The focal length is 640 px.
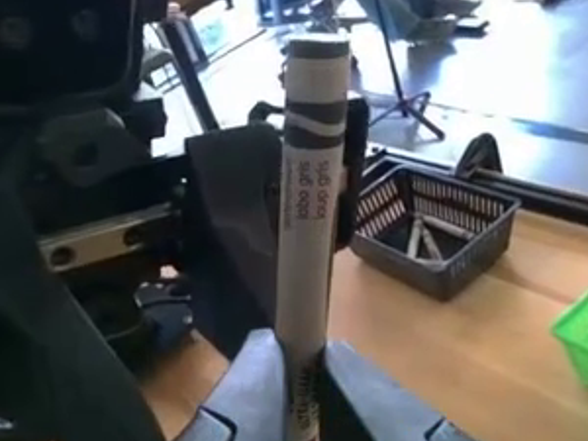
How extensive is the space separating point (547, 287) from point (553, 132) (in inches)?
76.24

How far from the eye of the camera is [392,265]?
0.615 metres

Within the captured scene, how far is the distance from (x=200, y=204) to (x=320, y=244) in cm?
7.5

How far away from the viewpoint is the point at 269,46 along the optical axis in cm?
351.3

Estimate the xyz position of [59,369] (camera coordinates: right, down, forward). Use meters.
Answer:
(-0.044, 0.028, 0.115)

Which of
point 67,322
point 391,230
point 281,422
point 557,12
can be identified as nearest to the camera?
point 281,422

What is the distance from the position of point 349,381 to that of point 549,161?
227.0 cm

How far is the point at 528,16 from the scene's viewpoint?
318.5cm

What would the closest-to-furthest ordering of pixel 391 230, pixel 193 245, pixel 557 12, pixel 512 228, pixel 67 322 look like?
pixel 67 322 → pixel 193 245 → pixel 512 228 → pixel 391 230 → pixel 557 12

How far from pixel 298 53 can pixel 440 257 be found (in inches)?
22.07

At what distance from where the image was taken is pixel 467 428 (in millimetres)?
467

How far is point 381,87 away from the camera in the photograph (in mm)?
3036

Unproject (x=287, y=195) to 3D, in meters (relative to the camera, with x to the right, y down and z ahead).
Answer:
(-0.001, -0.003, 0.089)

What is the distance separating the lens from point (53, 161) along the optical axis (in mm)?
165

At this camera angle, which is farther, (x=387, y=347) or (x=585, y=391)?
(x=387, y=347)

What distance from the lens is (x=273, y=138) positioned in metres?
0.177

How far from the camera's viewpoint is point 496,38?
10.170ft

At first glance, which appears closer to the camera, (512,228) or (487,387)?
(487,387)

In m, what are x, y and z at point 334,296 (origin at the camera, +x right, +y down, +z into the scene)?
(0.039, 0.077, 0.635)

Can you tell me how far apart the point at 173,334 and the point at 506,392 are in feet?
1.071

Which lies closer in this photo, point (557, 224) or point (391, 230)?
point (557, 224)

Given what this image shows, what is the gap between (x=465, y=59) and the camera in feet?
9.957

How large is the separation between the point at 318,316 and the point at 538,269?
0.527 m
